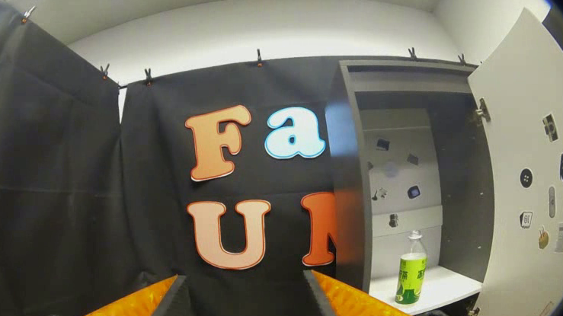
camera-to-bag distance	bag not visible
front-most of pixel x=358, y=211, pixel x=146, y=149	pixel x=358, y=211
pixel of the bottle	x=411, y=269
